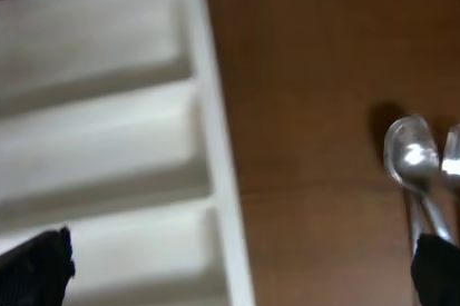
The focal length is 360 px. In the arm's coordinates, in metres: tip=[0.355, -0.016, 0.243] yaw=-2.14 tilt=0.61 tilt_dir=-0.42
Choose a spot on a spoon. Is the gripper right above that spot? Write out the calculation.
Spoon: at (411, 154)
Going straight down, the gripper lands at: (266, 200)
Error right in the picture ≈ 0.127 m
Error up in the picture ≈ 0.042 m
Picture right, in the arm's axes = (cos(yaw), sin(yaw)) = (cos(-2.14), sin(-2.14)) = (-0.539, -0.842)
Picture up, in the arm's axes = (-sin(yaw), cos(yaw)) = (0.842, -0.539)
Move = error right · picture right + error up · picture up = 0.127 · (-0.539, -0.842) + 0.042 · (0.842, -0.539) = (-0.033, -0.130) m
Goal = tip + move = (0.355, -0.016) + (-0.033, -0.130) = (0.322, -0.146) m
Distance to move = √((-0.033)² + (-0.130)²) = 0.134 m
Lined up (within 0.02 m)? 0.134 ≥ 0.02, so no
